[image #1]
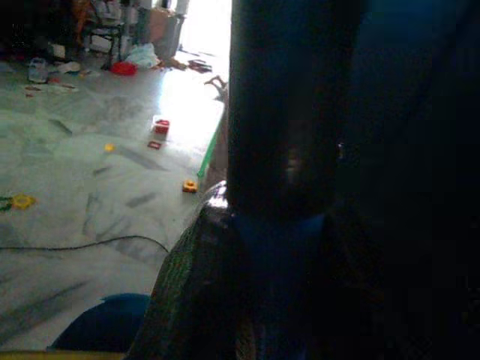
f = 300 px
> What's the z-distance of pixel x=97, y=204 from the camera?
Roughly 49.3 inches
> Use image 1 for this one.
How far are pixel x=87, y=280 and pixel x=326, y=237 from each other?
Roughly 41.9 inches
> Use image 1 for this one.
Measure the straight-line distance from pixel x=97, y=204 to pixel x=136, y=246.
Roughly 11.1 inches
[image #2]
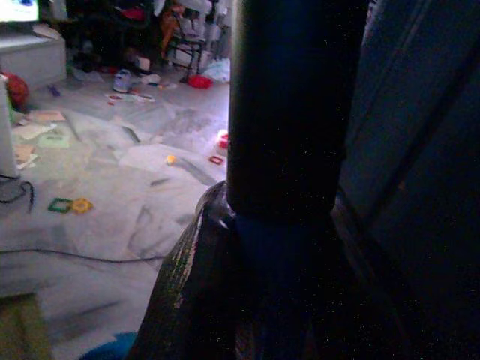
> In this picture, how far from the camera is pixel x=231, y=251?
Roughly 2.5 inches
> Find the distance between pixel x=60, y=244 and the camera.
Roughly 39.7 inches
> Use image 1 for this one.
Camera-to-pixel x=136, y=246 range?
Roughly 44.1 inches
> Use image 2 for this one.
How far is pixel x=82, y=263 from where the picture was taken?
Roughly 38.4 inches
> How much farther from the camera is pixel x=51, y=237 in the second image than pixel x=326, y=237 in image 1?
37.7 inches
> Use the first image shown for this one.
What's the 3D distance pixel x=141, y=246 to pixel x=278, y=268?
Roughly 45.2 inches
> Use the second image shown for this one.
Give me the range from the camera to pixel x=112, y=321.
Roughly 33.9 inches
